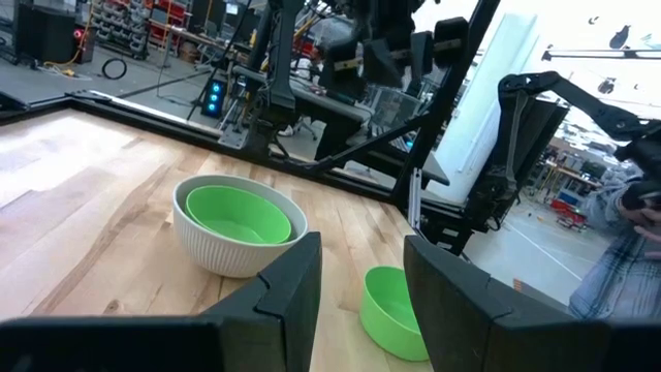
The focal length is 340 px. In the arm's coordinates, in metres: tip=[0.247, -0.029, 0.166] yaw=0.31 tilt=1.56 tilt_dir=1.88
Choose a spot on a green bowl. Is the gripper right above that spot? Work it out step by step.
Green bowl: pixel (237, 215)
Going straight down, the gripper lands: below the image
Gap right in the image ≈ -0.082 m
Gap up in the image ≈ 0.297 m
Image right, in the arm's axes = (cos(yaw), sin(yaw)) = (cos(0.31), sin(0.31)) = (0.952, 0.305)
Image up, in the arm's axes = (-sin(yaw), cos(yaw)) = (-0.305, 0.952)
Move = gap right · image right + gap up · image up = -0.082 · (0.952, 0.305) + 0.297 · (-0.305, 0.952) = (-0.169, 0.258) m
Goal = tip + move = (0.247, -0.029) + (-0.169, 0.258) = (0.078, 0.229) m
Length of the move = √((-0.169)² + 0.258²) = 0.308 m
Lined up (within 0.02 m)? 0.308 ≥ 0.02, so no
